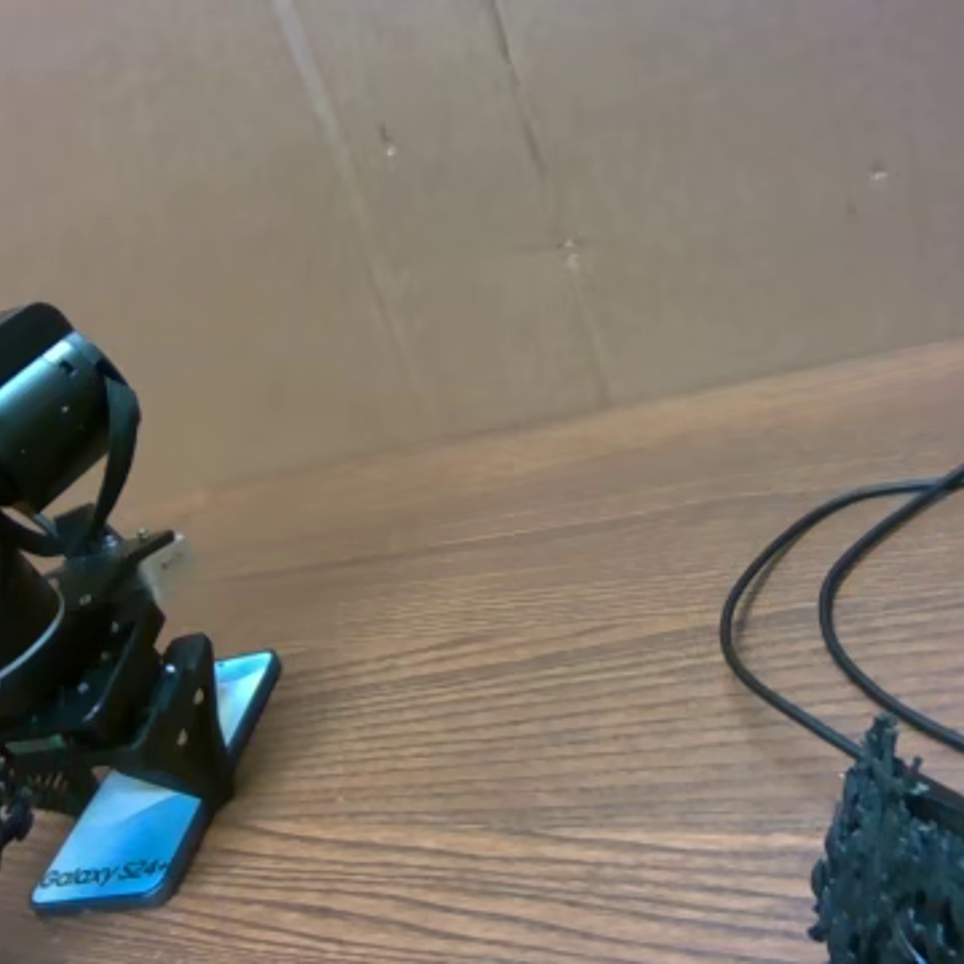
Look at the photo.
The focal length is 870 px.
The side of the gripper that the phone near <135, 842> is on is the left.
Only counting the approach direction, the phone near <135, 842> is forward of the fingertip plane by 0.211 metres.
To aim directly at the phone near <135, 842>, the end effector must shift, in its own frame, down.
